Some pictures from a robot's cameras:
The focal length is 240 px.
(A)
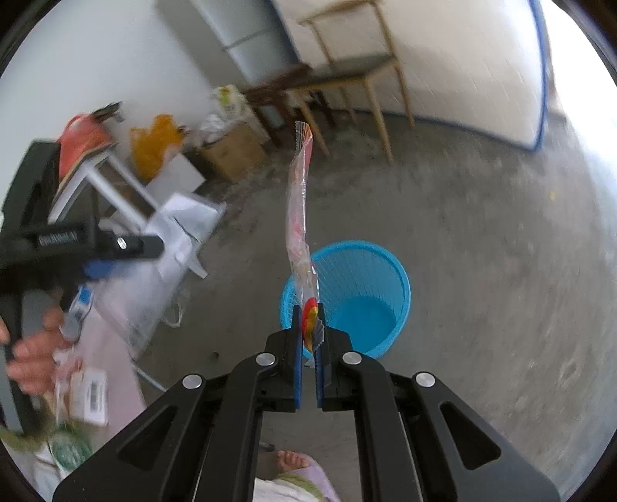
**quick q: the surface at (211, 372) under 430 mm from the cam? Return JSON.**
{"answer": false}

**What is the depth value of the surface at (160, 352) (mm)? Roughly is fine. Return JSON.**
{"answer_mm": 844}

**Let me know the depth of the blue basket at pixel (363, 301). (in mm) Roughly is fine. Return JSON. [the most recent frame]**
{"answer_mm": 609}

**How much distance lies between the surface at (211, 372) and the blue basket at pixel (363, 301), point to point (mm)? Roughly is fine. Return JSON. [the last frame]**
{"answer_mm": 559}

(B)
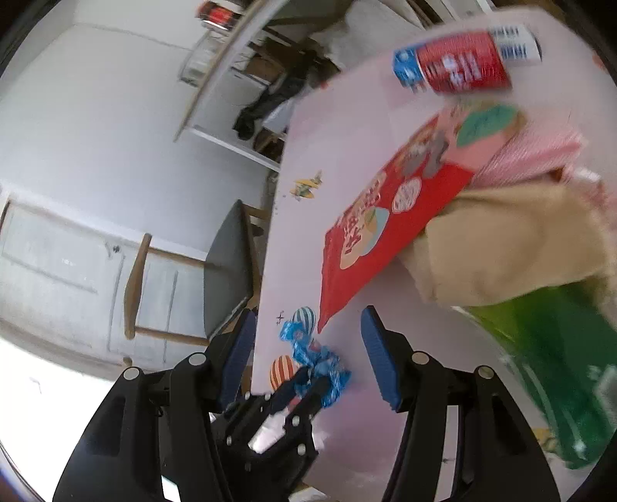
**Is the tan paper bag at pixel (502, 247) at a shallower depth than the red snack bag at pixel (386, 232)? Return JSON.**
{"answer": true}

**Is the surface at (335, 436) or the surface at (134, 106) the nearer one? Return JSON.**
{"answer": "surface at (335, 436)"}

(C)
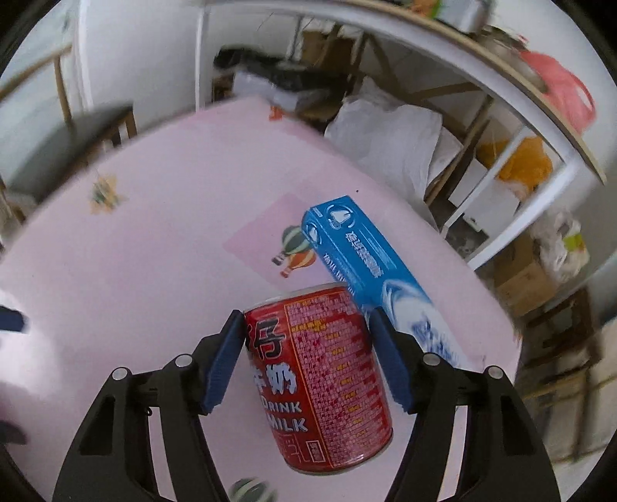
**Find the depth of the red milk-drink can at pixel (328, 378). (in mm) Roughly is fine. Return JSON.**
{"answer_mm": 95}

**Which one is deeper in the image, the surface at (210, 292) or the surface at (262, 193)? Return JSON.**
{"answer": "surface at (262, 193)"}

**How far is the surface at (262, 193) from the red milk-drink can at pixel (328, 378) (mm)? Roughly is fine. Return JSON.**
{"answer_mm": 201}

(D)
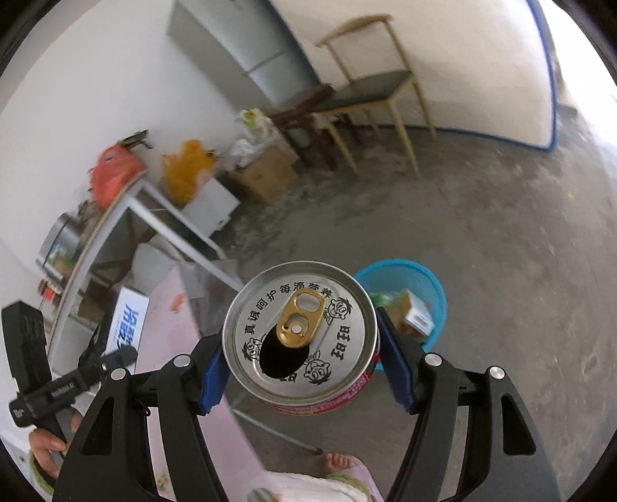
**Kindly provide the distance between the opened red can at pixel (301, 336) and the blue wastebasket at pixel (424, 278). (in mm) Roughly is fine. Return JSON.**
{"answer_mm": 469}

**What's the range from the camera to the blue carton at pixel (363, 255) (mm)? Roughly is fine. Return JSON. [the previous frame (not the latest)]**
{"answer_mm": 185}

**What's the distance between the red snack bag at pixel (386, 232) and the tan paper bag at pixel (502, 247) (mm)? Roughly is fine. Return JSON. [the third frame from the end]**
{"answer_mm": 77}

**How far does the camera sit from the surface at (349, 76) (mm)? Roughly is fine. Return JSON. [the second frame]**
{"answer_mm": 363}

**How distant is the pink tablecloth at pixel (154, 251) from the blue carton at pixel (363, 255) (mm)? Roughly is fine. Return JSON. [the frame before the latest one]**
{"answer_mm": 181}

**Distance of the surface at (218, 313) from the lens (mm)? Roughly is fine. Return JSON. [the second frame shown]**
{"answer_mm": 647}

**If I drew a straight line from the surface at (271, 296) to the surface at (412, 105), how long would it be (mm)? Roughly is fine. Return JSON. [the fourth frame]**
{"answer_mm": 1375}

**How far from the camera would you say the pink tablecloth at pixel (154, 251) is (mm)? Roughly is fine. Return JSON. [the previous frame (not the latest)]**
{"answer_mm": 182}

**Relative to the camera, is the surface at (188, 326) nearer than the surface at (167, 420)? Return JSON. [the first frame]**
{"answer": false}

